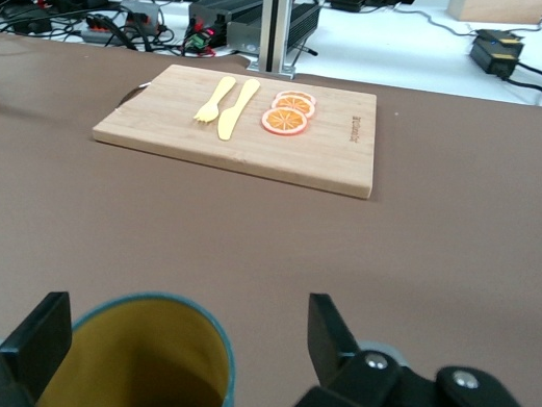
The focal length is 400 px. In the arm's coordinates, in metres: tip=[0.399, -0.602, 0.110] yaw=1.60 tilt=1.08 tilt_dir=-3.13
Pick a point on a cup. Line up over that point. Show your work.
Cup: pixel (151, 360)
Going straight down, the gripper lands at: (190, 348)
Gap right in the image ~ -0.020 m
Gap up in the image ~ 0.007 m (as if seen from straight overhead; perspective puts the point's pixel below the landing spot)
Image right, in the arm's axes = (cos(yaw), sin(yaw)) = (cos(1.60), sin(1.60)) = (-0.029, 1.000)
Image up, in the arm's axes = (-sin(yaw), cos(yaw)) = (-1.000, -0.029)
Move = gap right * image right + gap up * image up = -0.020 * (-0.029, 1.000) + 0.007 * (-1.000, -0.029) = (-0.006, -0.020) m
Goal = tip + move = (0.399, -0.602) + (-0.006, -0.020) = (0.393, -0.622) m
Distance to move = sqrt((-0.006)**2 + (-0.020)**2) = 0.021 m
Lined up before moving (within 0.02 m)? 0.021 >= 0.02, so no
